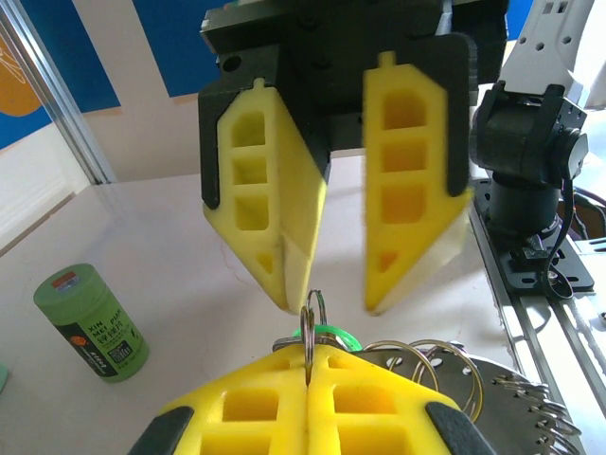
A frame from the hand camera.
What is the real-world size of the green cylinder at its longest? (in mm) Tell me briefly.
Looks like 114 mm.
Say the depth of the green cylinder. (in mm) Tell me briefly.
Depth: 296 mm.
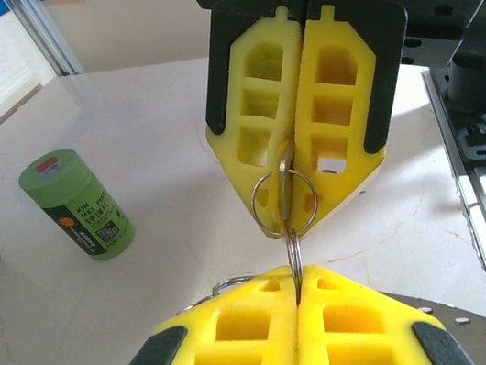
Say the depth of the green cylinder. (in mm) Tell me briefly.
Depth: 295 mm.
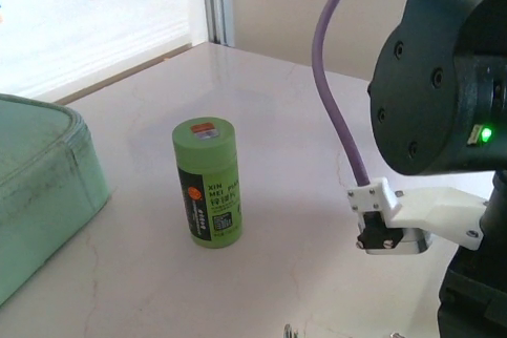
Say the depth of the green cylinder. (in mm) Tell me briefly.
Depth: 311 mm.
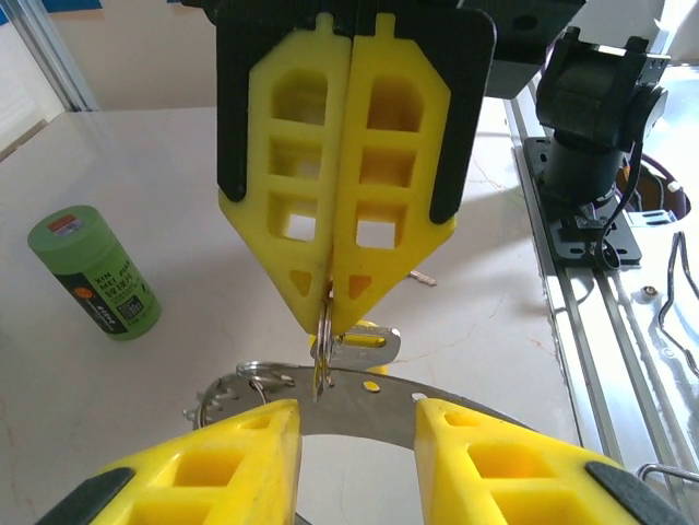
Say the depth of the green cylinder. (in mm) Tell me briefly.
Depth: 293 mm.
